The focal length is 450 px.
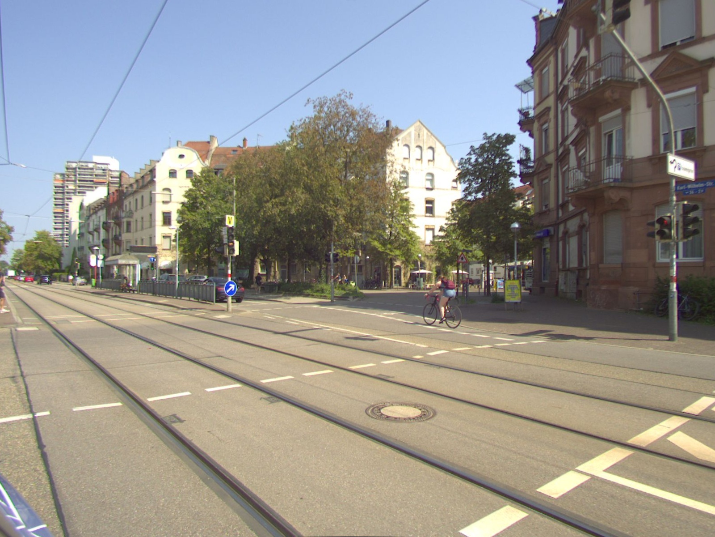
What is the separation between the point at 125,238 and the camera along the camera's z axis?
76.2m

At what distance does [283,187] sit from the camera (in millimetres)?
31350

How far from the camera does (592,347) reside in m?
9.98

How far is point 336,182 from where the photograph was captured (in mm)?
26624

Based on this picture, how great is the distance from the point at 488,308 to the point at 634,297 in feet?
19.5

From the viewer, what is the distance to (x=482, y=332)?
13270 mm

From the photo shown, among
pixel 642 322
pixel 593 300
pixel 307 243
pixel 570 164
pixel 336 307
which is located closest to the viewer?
pixel 642 322

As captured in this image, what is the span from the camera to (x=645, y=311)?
15.6m

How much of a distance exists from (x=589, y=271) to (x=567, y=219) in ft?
13.9

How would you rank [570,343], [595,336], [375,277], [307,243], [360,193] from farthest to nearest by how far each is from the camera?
[375,277], [307,243], [360,193], [595,336], [570,343]

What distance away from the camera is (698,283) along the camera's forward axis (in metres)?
13.4

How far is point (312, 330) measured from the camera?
12.2 metres

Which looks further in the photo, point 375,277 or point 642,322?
point 375,277

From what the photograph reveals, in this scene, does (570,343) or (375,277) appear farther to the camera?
(375,277)

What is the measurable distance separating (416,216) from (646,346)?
46921 millimetres

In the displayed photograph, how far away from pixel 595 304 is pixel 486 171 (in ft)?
51.7

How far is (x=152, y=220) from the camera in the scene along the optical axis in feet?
219

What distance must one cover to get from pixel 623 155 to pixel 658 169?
1.45m

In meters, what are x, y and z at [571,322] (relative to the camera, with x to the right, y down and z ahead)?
(6.88, 1.68, 14.41)

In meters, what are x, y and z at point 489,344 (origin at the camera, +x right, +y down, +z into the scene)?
(2.94, 1.64, 9.96)

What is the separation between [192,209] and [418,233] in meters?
27.2

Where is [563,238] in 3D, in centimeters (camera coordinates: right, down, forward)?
(1223, -174, 2662)

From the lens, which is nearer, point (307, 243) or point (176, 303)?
point (176, 303)
